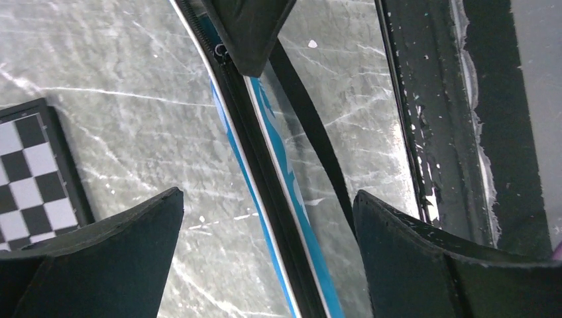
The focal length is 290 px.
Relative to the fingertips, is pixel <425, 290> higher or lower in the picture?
Lower

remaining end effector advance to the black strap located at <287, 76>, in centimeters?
19.4 centimeters

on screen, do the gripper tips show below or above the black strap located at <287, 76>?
Below

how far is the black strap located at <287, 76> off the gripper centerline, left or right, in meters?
0.013 meters to the right

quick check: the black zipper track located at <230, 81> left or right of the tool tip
Left

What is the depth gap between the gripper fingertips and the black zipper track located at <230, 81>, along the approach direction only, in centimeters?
4.9 centimeters

